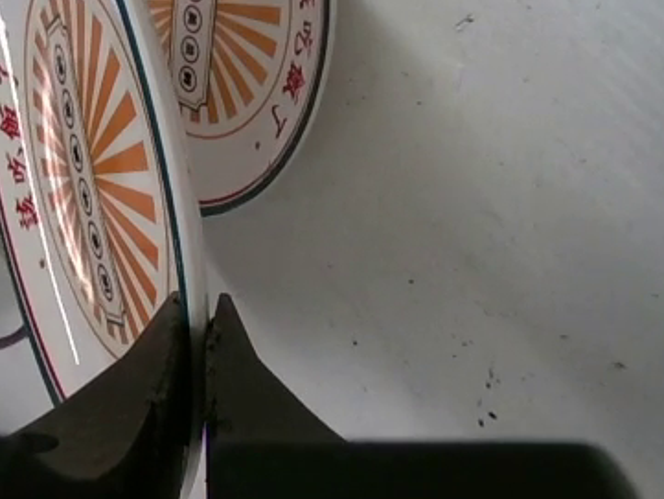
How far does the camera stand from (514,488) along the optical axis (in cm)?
3.5

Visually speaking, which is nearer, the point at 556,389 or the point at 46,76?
the point at 46,76

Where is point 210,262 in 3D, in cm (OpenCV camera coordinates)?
(-5.7, 0.6, 33.4)

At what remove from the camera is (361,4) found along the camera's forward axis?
0.793ft

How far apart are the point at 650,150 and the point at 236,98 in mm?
148

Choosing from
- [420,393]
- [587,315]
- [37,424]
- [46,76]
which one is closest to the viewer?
[37,424]

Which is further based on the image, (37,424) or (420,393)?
(420,393)

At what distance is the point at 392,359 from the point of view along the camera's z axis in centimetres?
27.8

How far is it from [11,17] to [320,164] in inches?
4.75

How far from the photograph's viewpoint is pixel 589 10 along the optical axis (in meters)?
0.20

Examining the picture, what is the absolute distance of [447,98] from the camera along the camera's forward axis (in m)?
0.23

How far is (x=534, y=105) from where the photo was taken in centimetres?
21.5

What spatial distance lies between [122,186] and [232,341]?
85 millimetres

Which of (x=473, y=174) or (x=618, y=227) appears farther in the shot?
(x=473, y=174)

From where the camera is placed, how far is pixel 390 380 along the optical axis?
0.924 feet

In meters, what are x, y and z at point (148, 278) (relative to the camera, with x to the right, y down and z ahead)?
(-0.047, 0.008, 0.181)

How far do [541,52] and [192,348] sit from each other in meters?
0.15

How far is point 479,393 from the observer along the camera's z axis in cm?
25.7

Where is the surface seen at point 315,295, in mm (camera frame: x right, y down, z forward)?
(-7, 19, 295)

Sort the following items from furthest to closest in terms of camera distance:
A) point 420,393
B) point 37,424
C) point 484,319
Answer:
point 420,393
point 484,319
point 37,424

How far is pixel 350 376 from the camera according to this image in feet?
0.97

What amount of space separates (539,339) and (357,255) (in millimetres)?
72
